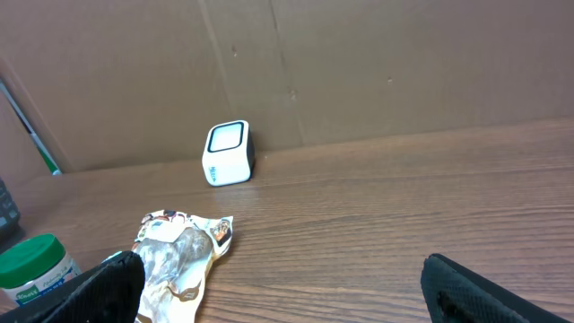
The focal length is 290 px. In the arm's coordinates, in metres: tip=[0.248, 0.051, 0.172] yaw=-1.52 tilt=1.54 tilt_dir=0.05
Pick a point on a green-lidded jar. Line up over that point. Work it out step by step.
Green-lidded jar: pixel (39, 266)
Going straight down, the gripper lands: below the picture
Gap right in the picture ≈ -0.314 m
Gap up in the picture ≈ 0.170 m
Picture right, in the arm's axes = (cos(yaw), sin(yaw)) = (cos(-1.52), sin(-1.52)) = (0.051, -0.999)
Picture up, in the arm's axes = (-sin(yaw), cos(yaw)) = (0.999, 0.051)
Move = gap right · picture right + gap up · picture up = -0.314 · (0.051, -0.999) + 0.170 · (0.999, 0.051) = (0.154, 0.322) m
New position = tip + move = (0.248, 0.051) + (0.154, 0.322) = (0.402, 0.373) m
Distance to move = √(0.154² + 0.322²) = 0.357 m
Lined up to begin with (within 0.02 m)? 0.357 ≥ 0.02, so no
